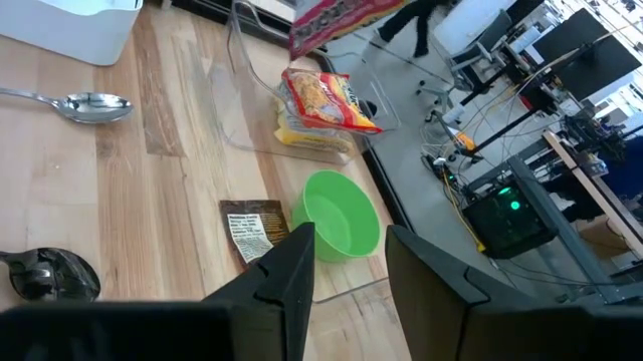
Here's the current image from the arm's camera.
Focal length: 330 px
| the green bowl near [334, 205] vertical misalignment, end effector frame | 13.6 cm down |
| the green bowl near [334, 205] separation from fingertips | 34.9 cm |
